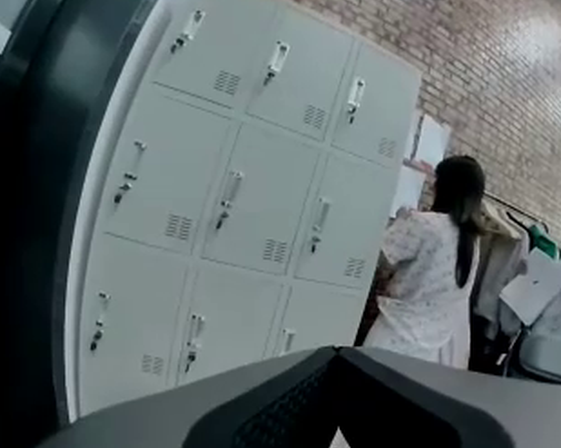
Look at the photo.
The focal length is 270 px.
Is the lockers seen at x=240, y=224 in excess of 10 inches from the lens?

yes

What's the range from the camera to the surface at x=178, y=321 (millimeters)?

820

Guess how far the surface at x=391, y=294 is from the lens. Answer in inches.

38.6

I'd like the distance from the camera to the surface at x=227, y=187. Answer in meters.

0.808

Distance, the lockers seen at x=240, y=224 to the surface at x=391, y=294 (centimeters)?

62.5

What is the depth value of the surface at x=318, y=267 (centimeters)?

89.0

